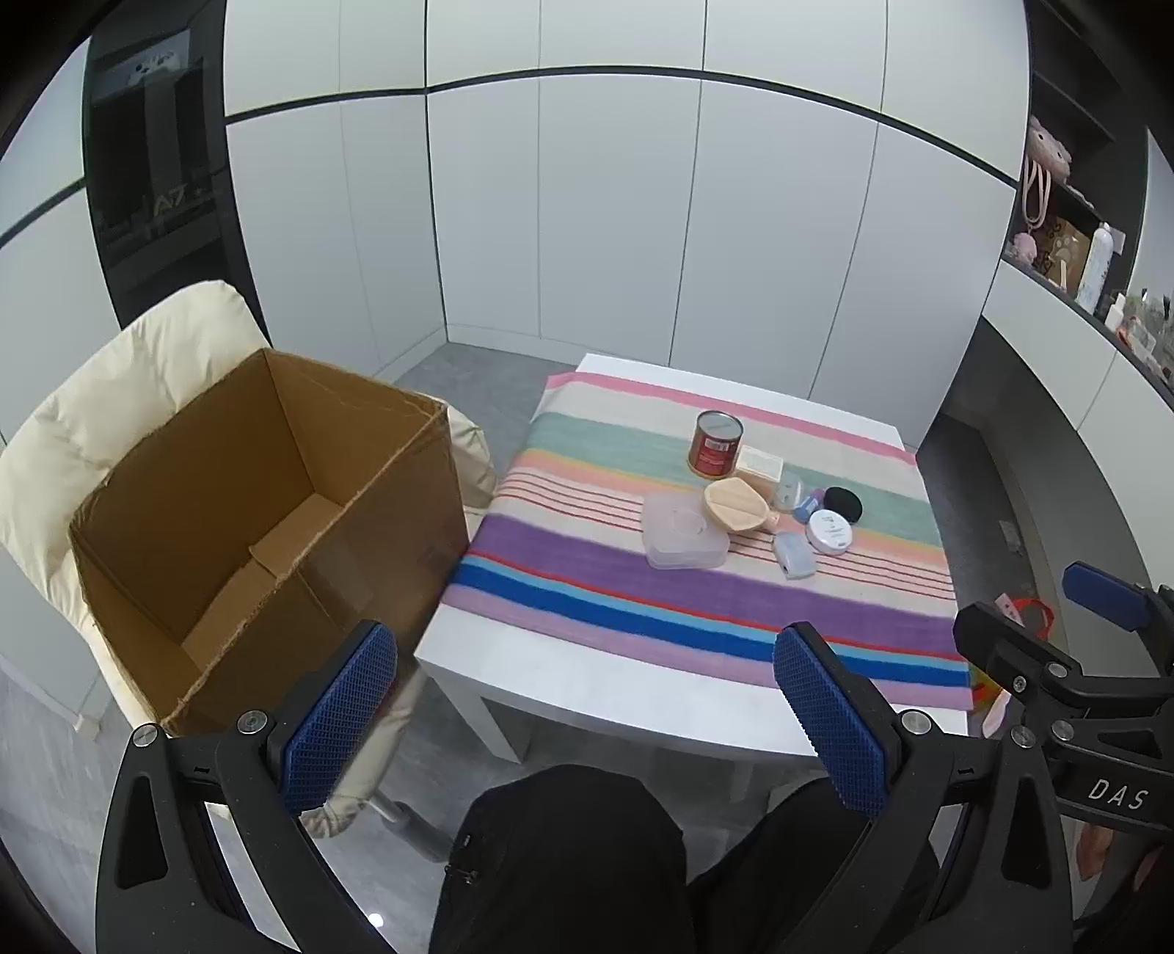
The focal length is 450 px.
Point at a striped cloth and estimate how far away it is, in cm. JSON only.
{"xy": [556, 561], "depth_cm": 43.0}
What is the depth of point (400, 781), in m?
0.641
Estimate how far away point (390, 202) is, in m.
1.121
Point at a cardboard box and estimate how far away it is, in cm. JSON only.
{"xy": [295, 505], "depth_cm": 50.2}
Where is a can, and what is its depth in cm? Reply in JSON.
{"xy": [719, 432], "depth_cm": 48.7}
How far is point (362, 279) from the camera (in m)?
1.169
